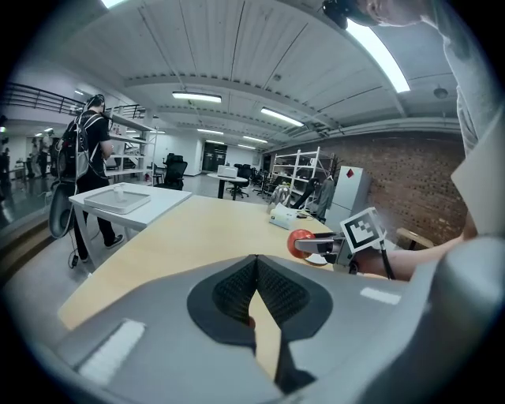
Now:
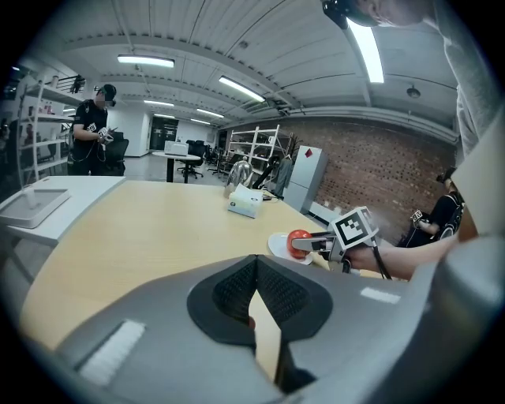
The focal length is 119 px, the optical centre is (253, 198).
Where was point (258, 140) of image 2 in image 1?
[300, 163]
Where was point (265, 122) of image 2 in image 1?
[306, 145]
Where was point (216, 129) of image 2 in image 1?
[261, 152]
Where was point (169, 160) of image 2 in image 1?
[221, 181]
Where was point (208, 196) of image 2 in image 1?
[255, 211]
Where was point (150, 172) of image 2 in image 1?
[201, 189]
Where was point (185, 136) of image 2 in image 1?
[233, 160]
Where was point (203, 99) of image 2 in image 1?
[249, 127]
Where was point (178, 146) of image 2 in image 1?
[229, 170]
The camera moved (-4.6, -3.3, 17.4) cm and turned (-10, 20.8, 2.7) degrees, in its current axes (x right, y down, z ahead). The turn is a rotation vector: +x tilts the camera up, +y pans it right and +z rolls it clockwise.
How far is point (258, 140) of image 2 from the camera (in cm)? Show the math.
Match in image 1: (300, 163)
Lens distortion: small
Corrected for the turn = (300, 163) rotated by (10, -20.8, -2.7) degrees = (254, 141)
Parallax in x = 254 − 258 = -4 px, too small to triangulate
Depth ≈ 401.8 cm
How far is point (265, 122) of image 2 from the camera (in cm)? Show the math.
Match in image 1: (306, 145)
Lens distortion: too large to triangulate
Depth ≈ 405.2 cm
